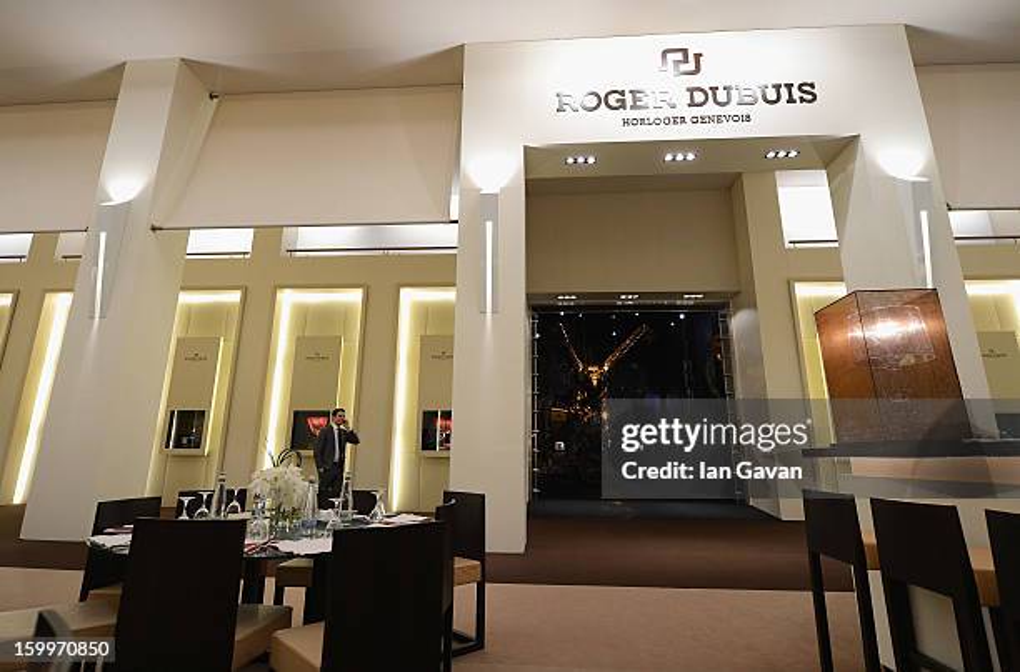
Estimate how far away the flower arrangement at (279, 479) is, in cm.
245.9
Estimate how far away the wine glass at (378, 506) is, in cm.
280.7
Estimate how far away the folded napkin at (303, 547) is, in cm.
214.5
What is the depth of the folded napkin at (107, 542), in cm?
220.1
